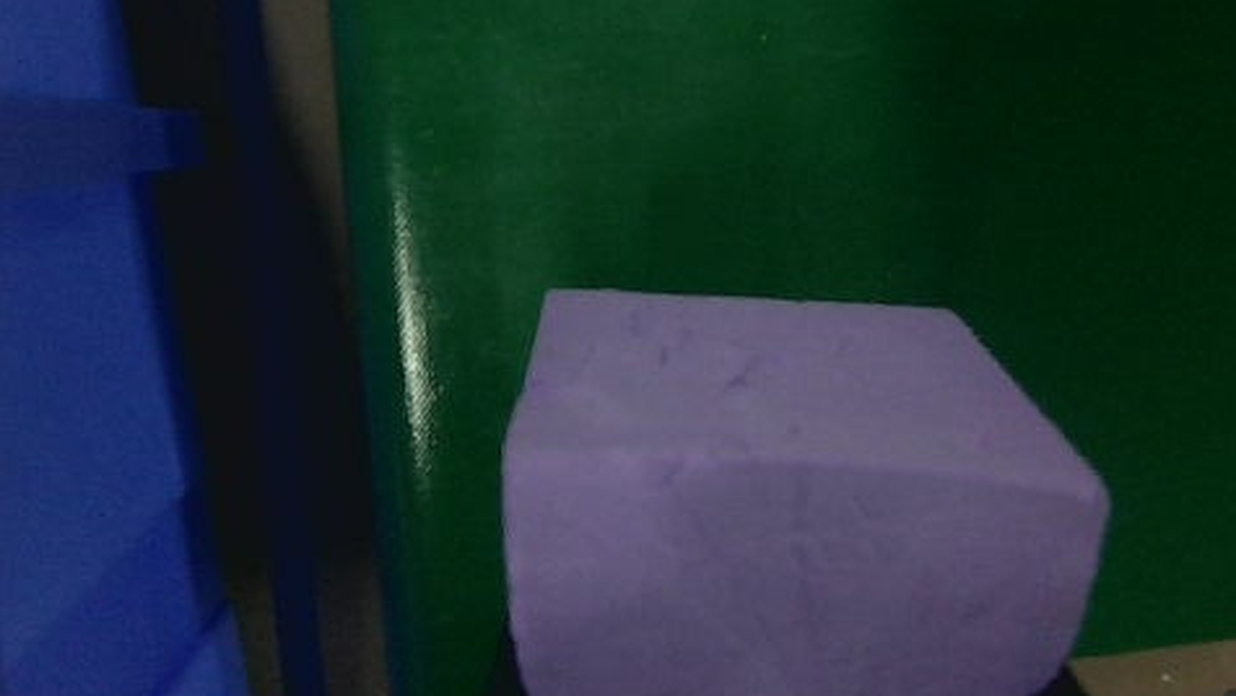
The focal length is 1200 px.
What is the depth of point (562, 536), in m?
0.128
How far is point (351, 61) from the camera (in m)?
0.212
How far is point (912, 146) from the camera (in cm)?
21.9
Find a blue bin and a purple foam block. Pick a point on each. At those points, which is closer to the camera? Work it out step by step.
Blue bin: pixel (86, 679), depth ≈ 20.3 cm
Purple foam block: pixel (803, 538), depth ≈ 12.9 cm
Comparison: 12.9 < 20.3
Answer: purple foam block
